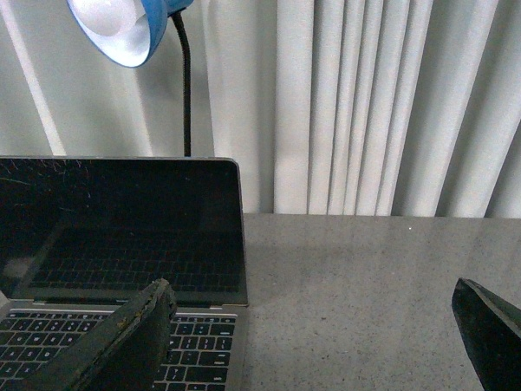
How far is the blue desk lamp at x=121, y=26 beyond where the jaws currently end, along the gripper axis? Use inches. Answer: 12.5
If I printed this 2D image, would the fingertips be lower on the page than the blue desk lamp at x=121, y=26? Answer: yes
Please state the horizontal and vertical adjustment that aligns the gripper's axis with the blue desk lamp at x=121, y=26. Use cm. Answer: 16.7 to the left, 5.9 up
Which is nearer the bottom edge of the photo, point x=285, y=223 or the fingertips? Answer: the fingertips
